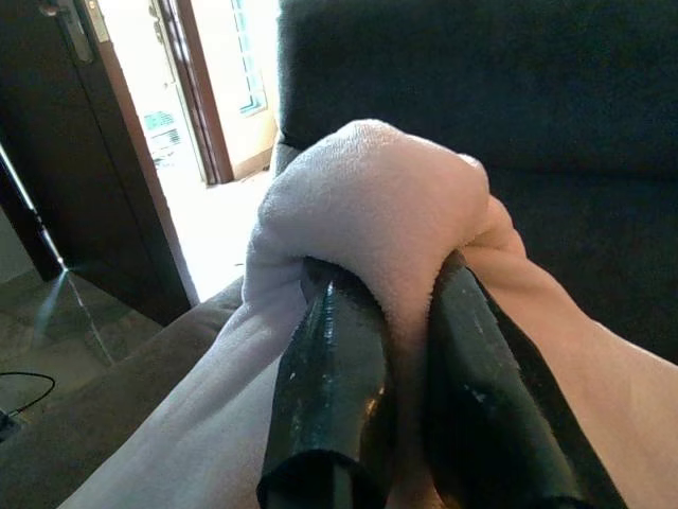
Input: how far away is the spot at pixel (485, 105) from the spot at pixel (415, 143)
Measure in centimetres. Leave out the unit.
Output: 37.3
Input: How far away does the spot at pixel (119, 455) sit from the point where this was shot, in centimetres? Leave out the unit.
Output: 9.9
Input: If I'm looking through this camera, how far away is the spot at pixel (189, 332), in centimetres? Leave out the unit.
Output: 53.9
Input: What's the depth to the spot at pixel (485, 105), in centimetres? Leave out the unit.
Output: 41.4
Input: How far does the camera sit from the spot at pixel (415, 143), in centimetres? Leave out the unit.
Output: 8.5
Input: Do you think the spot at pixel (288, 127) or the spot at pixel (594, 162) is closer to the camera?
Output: spot at pixel (594, 162)
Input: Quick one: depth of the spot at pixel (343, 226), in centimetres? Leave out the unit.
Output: 7.7
